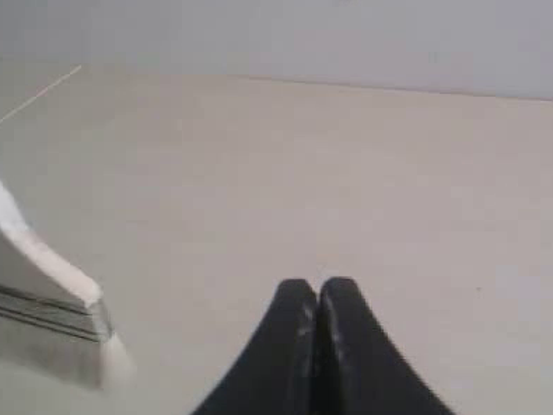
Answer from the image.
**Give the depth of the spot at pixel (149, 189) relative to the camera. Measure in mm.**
717 millimeters

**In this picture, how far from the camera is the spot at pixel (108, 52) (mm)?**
952 millimeters

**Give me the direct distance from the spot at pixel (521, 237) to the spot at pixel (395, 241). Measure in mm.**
99 millimeters

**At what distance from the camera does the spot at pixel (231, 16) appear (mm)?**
805 millimeters

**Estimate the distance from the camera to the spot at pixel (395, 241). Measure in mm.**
571 millimeters

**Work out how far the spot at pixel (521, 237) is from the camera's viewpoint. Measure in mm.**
540 millimeters

